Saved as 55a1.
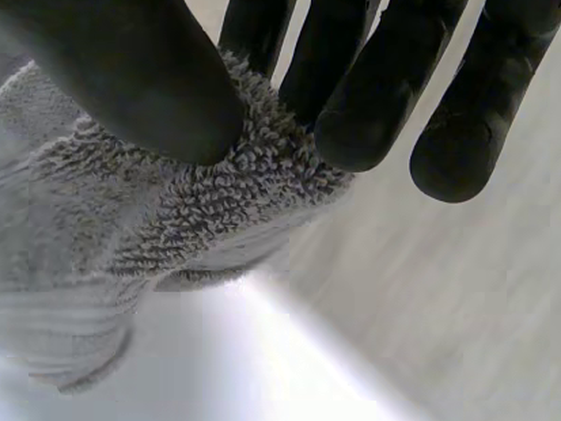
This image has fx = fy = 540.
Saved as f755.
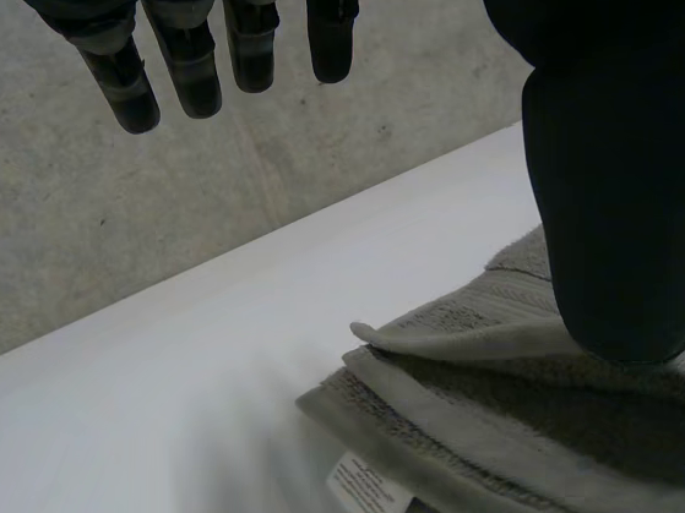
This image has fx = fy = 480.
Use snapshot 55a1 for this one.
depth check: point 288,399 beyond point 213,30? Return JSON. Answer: {"result": false}
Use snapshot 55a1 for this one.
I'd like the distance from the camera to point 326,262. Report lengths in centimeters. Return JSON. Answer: {"result_cm": 62.3}
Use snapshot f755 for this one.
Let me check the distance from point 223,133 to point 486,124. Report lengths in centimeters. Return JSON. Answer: {"result_cm": 44.8}
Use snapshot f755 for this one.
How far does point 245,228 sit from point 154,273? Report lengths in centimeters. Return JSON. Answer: {"result_cm": 13.6}
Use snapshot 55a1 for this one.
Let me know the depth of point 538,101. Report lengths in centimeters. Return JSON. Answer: {"result_cm": 52.2}
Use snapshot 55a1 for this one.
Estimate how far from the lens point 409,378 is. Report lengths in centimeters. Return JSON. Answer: {"result_cm": 56.4}
